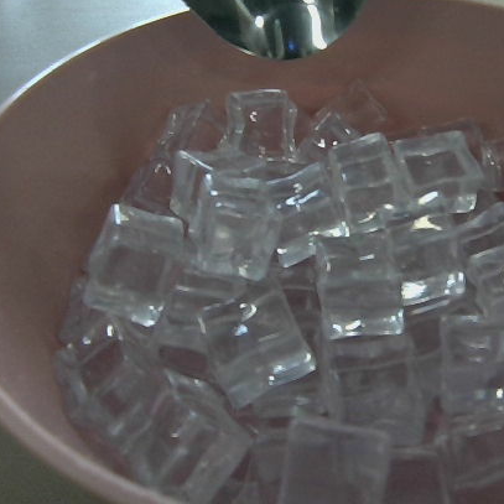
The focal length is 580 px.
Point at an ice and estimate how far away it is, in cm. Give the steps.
Position in the image: (136, 253)
Edge pixels: (93, 248), (173, 276)
Apparent span = √((173 − 93)² + (276 − 248)²) = 85 px
Actual span ≈ 2.3 cm
Depth = focal length × actual span ÷ apparent span = 580 × 2.3 ÷ 85 = 15.7 cm
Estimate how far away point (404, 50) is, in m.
0.23
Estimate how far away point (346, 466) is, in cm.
11.6
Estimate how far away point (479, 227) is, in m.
0.19
